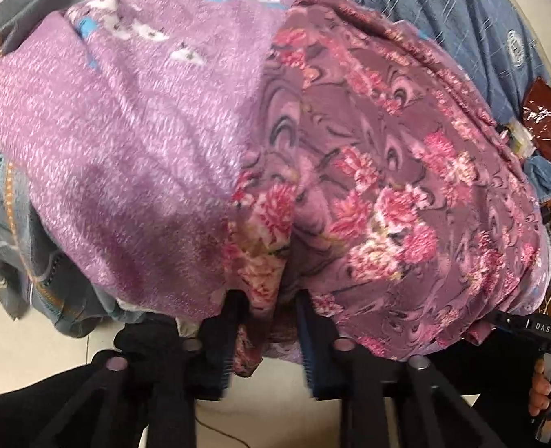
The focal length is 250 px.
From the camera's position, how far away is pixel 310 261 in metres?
0.102

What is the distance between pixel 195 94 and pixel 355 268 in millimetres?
103

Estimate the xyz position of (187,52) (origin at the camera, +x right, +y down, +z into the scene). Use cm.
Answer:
(-4.4, -8.8, 10.1)

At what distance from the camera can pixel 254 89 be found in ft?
0.337

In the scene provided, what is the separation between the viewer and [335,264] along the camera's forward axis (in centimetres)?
10.6

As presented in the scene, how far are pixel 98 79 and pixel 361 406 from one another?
140 mm

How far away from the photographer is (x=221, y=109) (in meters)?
0.095

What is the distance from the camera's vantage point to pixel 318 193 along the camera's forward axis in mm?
99

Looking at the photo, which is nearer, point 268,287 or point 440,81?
point 268,287

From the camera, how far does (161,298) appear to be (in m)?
0.104

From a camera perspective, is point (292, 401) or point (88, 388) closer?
point (88, 388)

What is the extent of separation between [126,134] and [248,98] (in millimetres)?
54

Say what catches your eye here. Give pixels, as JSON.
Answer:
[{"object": "blue striped cloth", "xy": [443, 14]}, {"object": "red bag", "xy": [545, 116]}]

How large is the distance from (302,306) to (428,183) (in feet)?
0.337

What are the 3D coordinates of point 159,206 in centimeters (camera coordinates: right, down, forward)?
(-4.0, -0.6, 8.1)

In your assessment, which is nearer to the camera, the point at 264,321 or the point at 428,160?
the point at 264,321

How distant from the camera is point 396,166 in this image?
123mm

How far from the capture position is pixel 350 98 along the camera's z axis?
11.1 centimetres
